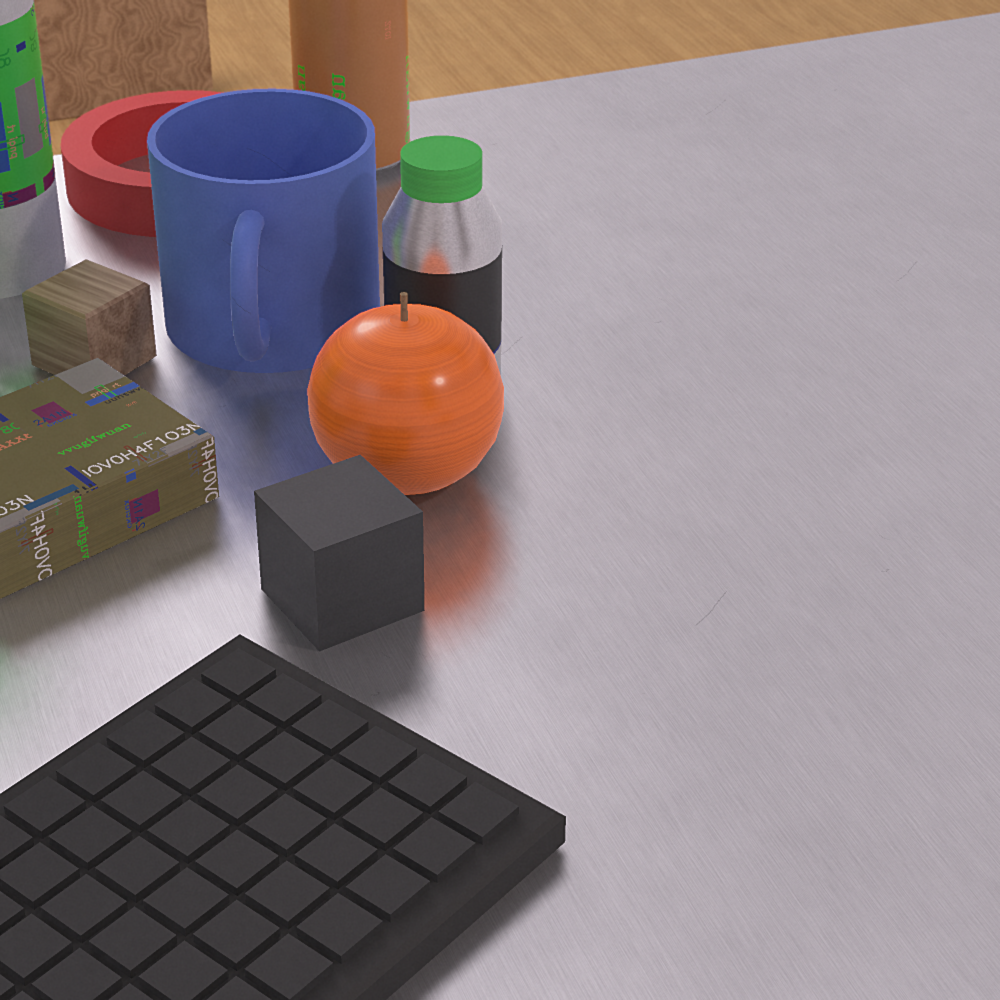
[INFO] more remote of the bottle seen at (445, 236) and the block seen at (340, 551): The bottle.
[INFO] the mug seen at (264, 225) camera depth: 771 mm.
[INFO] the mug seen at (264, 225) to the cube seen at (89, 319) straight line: 75 mm.
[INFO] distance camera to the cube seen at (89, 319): 775 mm.
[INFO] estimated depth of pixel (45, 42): 3205 mm.
